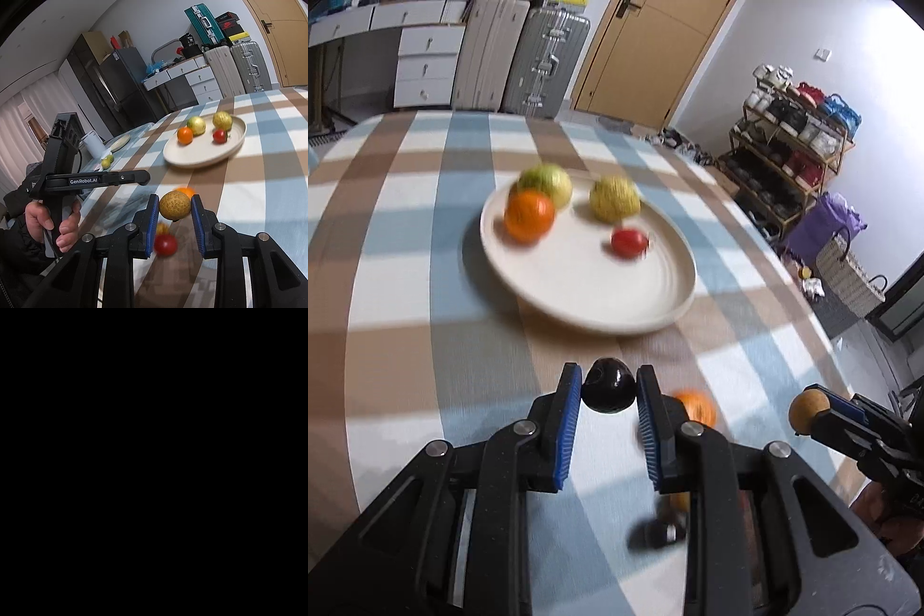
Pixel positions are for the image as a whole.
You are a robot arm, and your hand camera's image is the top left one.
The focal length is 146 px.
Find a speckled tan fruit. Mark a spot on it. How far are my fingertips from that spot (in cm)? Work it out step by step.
Where the fingertips would meet: pixel (175, 204), depth ≈ 12.9 cm
Speckled tan fruit: pixel (175, 206), depth ≈ 11.2 cm
Ahead = object depth - fingertip depth = 11.2 - 12.9 = -1.7 cm
Right of the fingertips ≈ -0.1 cm
Down from the fingertips ≈ -0.3 cm
Total distance = sqrt(ahead^2 + right^2 + down^2) = sqrt((-1.7)^2 + (-0.1)^2 + (-0.3)^2) = 1.7 cm
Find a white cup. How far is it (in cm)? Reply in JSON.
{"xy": [94, 147], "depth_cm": 109.1}
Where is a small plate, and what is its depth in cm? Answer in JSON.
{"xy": [120, 143], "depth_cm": 100.4}
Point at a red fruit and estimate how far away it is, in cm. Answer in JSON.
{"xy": [166, 245], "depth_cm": 15.3}
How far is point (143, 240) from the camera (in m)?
0.071
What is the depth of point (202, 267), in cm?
13.3
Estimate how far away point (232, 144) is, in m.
0.279
